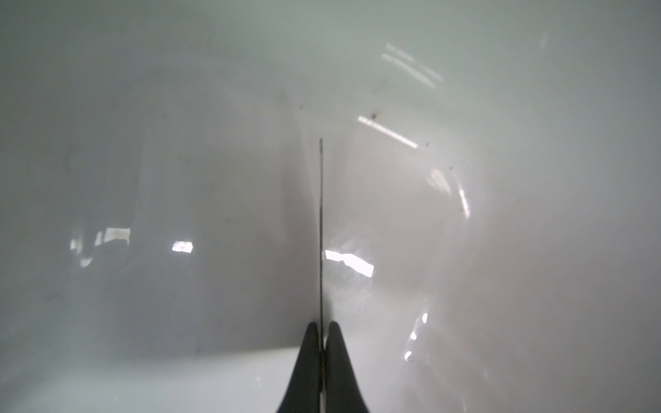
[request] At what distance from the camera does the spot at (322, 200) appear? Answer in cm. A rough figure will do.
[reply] I'd say 8 cm.
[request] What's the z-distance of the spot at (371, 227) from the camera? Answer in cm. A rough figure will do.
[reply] Depth: 9 cm.
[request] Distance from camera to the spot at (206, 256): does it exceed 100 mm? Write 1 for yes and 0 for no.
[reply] 0
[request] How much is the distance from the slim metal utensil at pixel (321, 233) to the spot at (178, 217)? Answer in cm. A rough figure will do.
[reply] Around 4 cm, point to point.
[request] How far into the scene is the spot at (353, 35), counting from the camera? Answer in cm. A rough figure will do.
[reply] It's about 6 cm away.
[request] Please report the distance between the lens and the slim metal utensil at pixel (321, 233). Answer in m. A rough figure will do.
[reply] 0.08 m.
